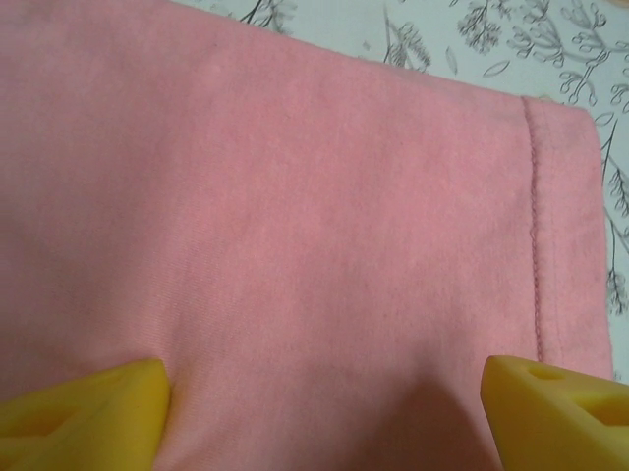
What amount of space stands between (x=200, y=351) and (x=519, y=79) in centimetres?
14.8

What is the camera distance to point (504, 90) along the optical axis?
0.143 metres

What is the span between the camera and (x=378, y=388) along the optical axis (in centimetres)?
10.3

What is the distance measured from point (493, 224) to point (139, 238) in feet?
0.345

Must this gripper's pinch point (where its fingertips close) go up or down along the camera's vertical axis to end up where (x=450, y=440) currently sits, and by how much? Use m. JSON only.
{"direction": "down", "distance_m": 0.021}

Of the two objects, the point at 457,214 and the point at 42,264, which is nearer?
the point at 42,264

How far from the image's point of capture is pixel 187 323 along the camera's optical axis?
98mm

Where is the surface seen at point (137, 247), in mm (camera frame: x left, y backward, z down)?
(48, -101, 3)

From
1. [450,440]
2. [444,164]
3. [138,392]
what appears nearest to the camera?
[138,392]

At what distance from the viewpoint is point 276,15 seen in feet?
0.436

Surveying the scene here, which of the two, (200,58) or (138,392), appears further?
(200,58)

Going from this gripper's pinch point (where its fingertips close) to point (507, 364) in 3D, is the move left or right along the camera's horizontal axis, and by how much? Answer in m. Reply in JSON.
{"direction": "right", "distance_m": 0.040}

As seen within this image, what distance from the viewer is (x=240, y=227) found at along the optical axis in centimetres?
10.7

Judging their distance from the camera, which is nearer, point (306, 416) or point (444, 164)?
point (306, 416)

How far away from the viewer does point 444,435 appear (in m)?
0.103

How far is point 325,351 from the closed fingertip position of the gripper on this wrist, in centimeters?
1.0

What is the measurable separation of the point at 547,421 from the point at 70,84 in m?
0.143

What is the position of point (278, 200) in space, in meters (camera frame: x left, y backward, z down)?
(0.011, -0.111, -0.010)

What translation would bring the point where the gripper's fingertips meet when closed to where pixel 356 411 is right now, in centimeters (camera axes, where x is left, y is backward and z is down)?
(-0.8, -0.7, 1.2)

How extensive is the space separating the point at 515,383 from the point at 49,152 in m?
0.129

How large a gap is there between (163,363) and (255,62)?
9.4cm

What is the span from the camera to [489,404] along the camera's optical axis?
91 mm

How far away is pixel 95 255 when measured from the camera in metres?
0.099

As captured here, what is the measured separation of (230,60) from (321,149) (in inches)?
1.63

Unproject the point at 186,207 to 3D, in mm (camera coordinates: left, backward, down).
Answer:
(36, -105, -8)

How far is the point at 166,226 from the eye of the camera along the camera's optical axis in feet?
0.338

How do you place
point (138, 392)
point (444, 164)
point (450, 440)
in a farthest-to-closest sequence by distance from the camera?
point (444, 164) > point (450, 440) > point (138, 392)
